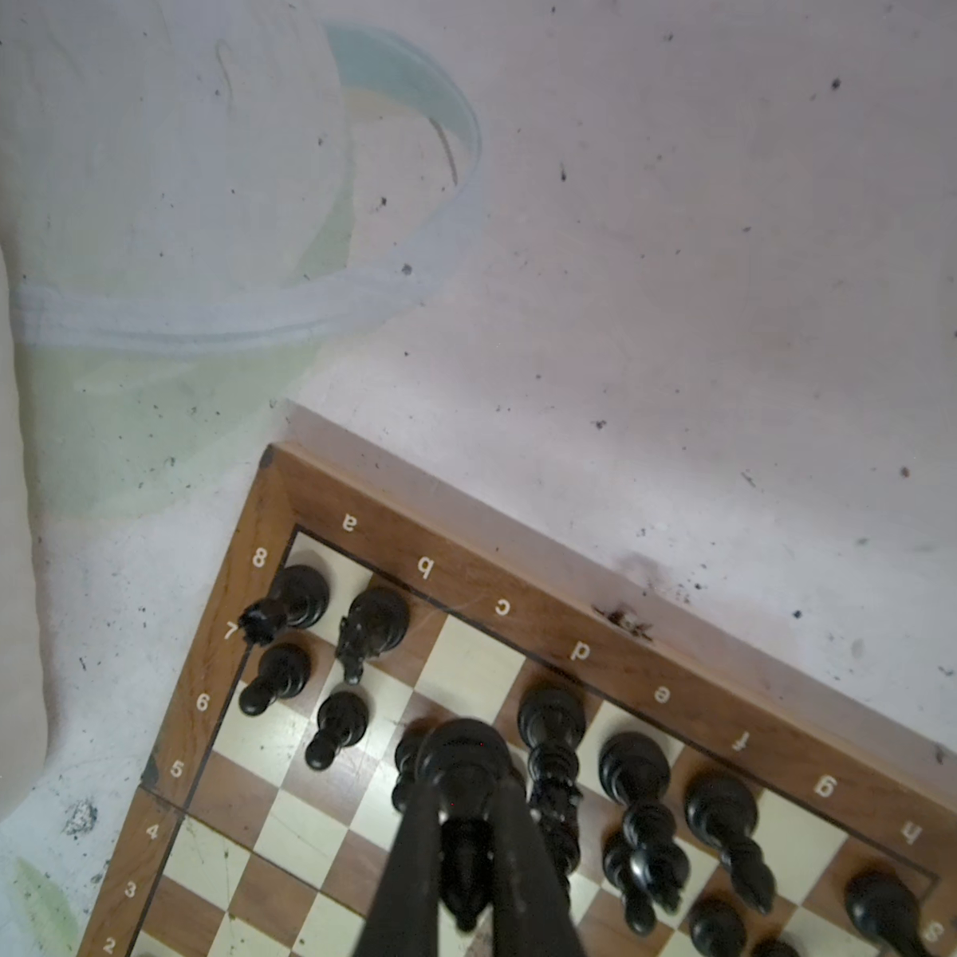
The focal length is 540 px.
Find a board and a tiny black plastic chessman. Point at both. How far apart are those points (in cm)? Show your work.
Board: pixel (254, 842), depth ≈ 17.9 cm
Tiny black plastic chessman: pixel (281, 679), depth ≈ 15.8 cm
Offset across the image ≈ 5.9 cm
Depth offset = 17.9 - 15.8 = 2.1 cm
Straight-line distance = √(offset across the image² + depth offset²) = √(5.9² + 2.1²) = 6.3 cm
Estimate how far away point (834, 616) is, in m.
0.159
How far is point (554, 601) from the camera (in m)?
0.154
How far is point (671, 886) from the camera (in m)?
0.119
